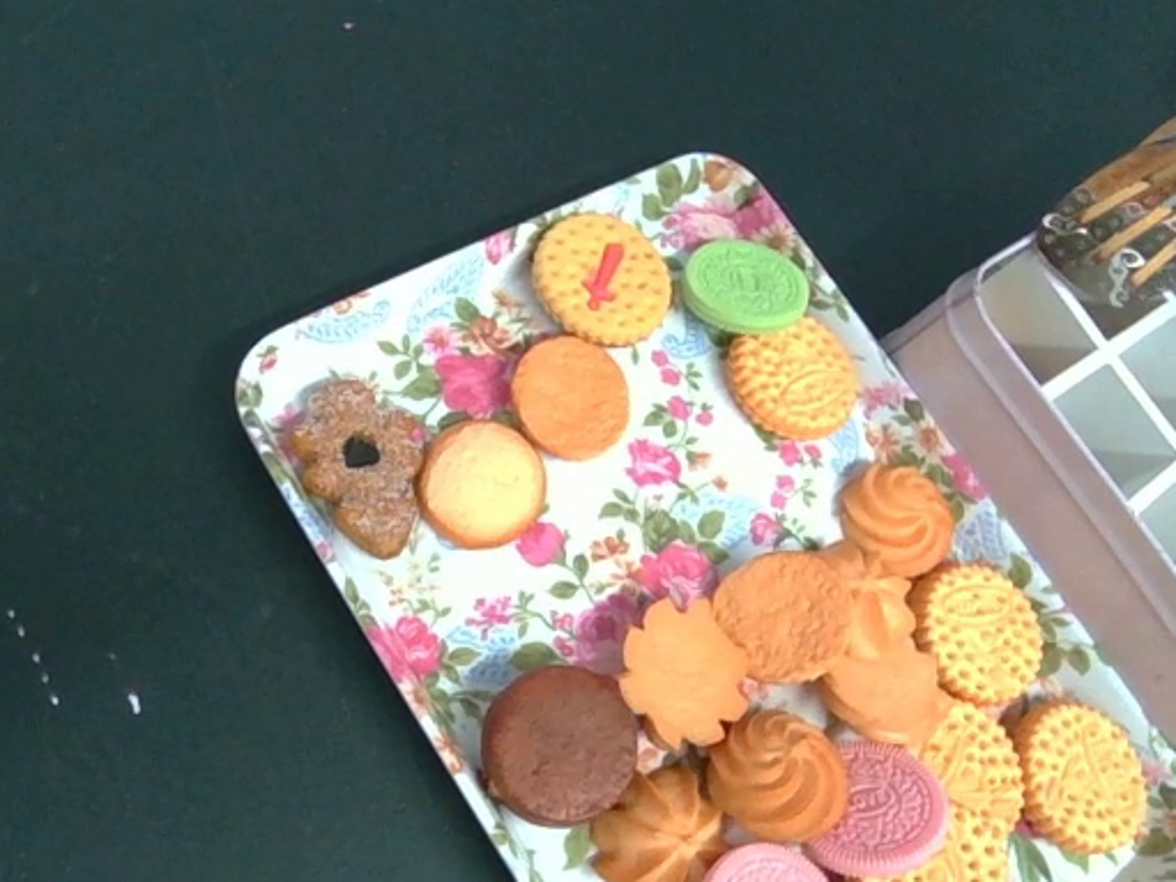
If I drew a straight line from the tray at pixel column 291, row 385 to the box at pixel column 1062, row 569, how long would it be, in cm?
26.3
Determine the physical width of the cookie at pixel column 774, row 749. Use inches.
1.5
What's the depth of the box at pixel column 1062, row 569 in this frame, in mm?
336
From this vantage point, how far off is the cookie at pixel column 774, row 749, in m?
0.286
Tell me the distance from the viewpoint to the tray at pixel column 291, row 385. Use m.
0.307
